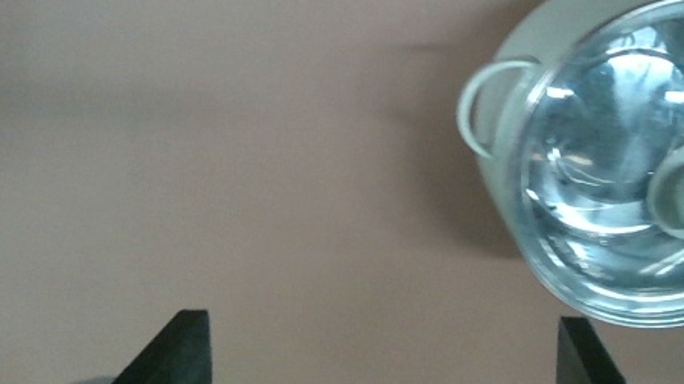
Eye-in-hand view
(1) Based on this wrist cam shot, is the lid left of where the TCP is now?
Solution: nope
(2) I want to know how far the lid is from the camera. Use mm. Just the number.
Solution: 355
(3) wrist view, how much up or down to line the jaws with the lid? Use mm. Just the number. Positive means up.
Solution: 27
